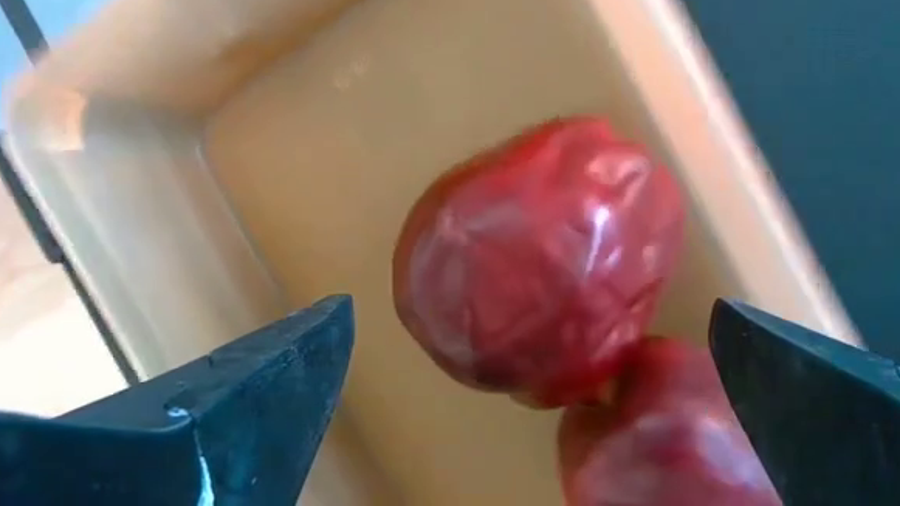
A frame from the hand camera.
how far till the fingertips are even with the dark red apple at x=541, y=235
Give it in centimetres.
About 3.3 centimetres.
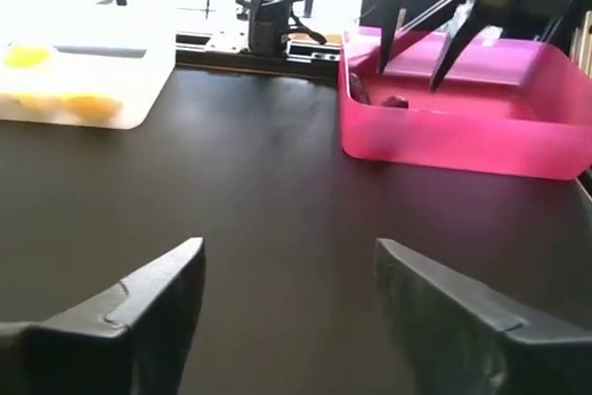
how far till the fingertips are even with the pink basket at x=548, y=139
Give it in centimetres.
About 22.7 centimetres.
